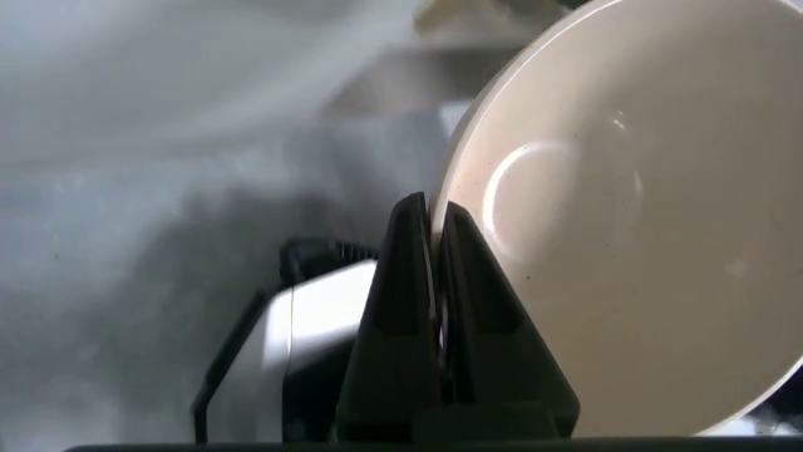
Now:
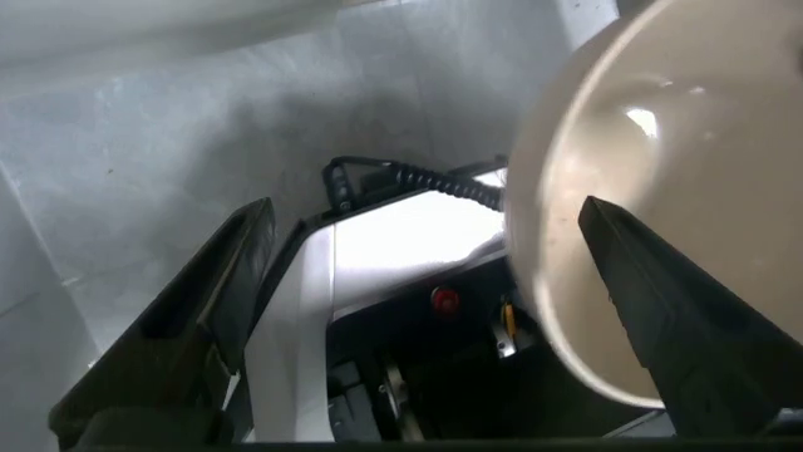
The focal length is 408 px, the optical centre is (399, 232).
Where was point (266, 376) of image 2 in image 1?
[226, 432]
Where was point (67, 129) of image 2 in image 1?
[19, 218]
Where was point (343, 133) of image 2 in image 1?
[281, 223]
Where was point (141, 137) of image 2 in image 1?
[95, 225]
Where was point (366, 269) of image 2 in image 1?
[317, 328]
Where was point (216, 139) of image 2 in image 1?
[168, 228]
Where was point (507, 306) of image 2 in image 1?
hidden
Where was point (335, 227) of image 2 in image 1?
[293, 294]
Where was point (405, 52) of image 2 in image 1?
[333, 160]
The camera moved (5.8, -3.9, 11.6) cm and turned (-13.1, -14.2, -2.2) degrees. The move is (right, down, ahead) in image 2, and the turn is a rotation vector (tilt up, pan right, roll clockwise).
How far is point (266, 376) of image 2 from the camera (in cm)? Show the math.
Match in image 1: (226, 432)
Lens distortion: small
Corrected for the turn = (226, 432) rotated by (13.1, 14.2, 2.2) degrees = (340, 313)
Parallax in x = 340 − 266 = 74 px
Pixels from centre = 340 − 399 = -59 px
Depth = (focal length × move right − pixels from centre × move ahead) / parallax = (408 × 5.8 − (-59) × 11.6) / 74 = (2366.4 − (-684.4)) / 74 = 3050.8 / 74 = 41.2 cm
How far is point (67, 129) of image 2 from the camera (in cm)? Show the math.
Match in image 1: (19, 218)
Lens distortion: small
Corrected for the turn = (19, 218) rotated by (13.1, 14.2, 2.2) degrees = (168, 121)
Parallax in x = 168 − 67 = 101 px
Pixels from centre = 168 − 399 = -231 px
Depth = (focal length × move right − pixels from centre × move ahead) / parallax = (408 × 5.8 − (-231) × 11.6) / 101 = (2366.4 − (-2679.6)) / 101 = 5046 / 101 = 50.0 cm
